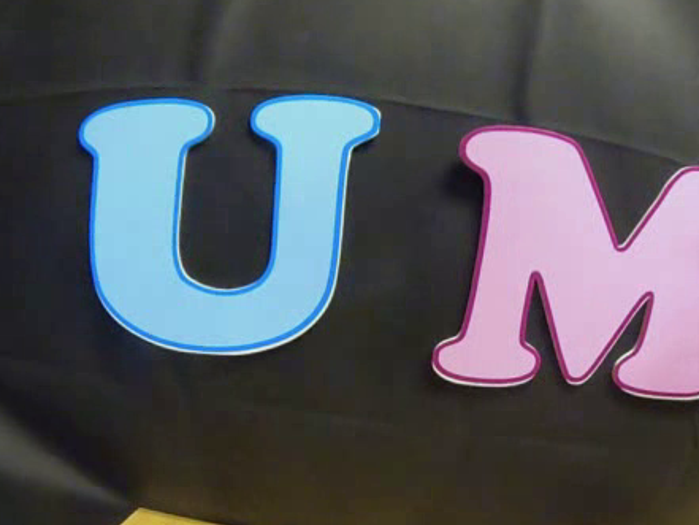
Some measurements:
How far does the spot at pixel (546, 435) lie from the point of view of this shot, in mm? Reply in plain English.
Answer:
Relative to the camera, the spot at pixel (546, 435) sits at a depth of 517mm.
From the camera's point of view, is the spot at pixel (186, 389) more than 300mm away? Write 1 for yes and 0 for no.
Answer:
1
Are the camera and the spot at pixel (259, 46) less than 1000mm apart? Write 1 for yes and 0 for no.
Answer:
1
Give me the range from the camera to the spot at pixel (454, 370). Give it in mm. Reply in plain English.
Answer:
From where the picture was taken, the spot at pixel (454, 370) is about 518mm away.
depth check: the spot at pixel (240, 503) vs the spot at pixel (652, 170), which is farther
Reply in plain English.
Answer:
As for the spot at pixel (240, 503) and the spot at pixel (652, 170), the farther away is the spot at pixel (240, 503).
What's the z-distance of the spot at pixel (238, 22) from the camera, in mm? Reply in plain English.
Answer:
Along the camera's viewing axis, the spot at pixel (238, 22) is 513mm out.
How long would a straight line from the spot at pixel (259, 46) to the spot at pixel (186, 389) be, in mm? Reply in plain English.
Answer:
The distance of the spot at pixel (259, 46) from the spot at pixel (186, 389) is about 446mm.
